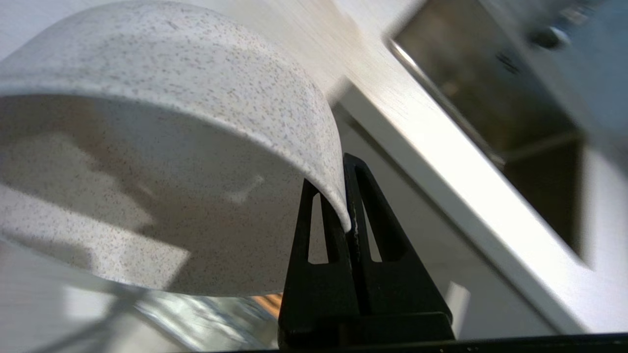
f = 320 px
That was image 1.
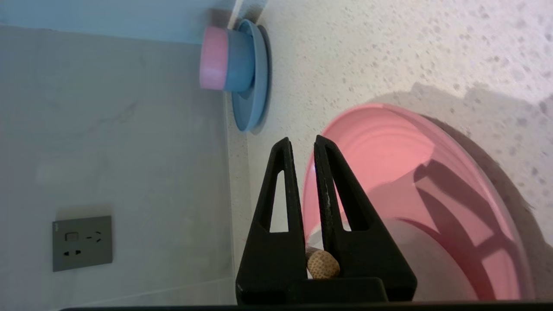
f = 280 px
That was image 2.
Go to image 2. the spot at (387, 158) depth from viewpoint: 20 cm
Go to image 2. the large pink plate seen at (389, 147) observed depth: 19 cm
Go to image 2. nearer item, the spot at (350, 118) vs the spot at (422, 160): The spot at (422, 160)
